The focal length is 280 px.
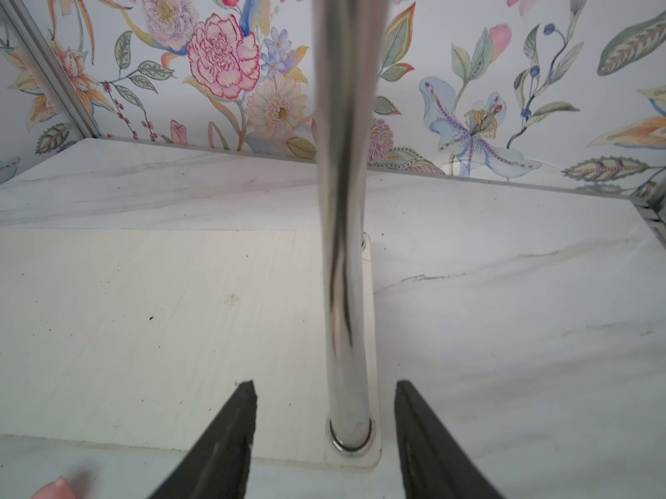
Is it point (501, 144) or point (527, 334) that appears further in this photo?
point (501, 144)

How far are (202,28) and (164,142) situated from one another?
0.29 metres

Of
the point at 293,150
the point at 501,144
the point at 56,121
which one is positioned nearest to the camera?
the point at 501,144

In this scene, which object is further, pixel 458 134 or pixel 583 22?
pixel 458 134

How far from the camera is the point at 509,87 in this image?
0.43 meters

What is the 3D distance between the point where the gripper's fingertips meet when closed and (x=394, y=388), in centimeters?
19.5

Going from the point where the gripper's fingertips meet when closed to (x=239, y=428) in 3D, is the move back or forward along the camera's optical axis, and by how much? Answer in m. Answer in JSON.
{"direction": "back", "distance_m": 0.019}

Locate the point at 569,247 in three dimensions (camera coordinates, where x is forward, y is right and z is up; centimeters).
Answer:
(37.3, 30.4, 0.4)

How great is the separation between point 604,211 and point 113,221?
0.75 meters

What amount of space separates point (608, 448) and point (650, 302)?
178mm

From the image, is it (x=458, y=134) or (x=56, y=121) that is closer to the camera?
(x=458, y=134)

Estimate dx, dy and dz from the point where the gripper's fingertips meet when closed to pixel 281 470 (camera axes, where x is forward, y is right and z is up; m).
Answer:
(0.133, -0.037, -0.119)

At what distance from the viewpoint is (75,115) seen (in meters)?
0.66

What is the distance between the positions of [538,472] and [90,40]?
0.93m

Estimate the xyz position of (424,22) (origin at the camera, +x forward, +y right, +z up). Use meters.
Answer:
(0.400, 0.134, 0.312)

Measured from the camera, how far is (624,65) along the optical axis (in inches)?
14.74

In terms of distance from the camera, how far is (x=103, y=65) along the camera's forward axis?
22.61 inches

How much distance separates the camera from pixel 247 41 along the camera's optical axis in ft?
1.56

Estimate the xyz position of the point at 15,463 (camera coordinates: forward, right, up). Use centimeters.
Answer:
(23.3, -26.8, -17.0)

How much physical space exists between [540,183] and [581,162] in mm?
60

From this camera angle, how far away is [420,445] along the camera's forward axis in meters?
0.07

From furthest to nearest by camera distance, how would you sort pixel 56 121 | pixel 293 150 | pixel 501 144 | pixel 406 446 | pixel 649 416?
pixel 56 121
pixel 293 150
pixel 501 144
pixel 649 416
pixel 406 446

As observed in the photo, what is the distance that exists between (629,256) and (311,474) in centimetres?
43.5

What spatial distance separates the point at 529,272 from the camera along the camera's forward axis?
1.142 feet

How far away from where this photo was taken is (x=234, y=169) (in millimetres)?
536

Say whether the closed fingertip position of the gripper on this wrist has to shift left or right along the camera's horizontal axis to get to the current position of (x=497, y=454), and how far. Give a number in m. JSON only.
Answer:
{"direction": "right", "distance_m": 0.134}

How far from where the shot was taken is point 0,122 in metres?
0.55
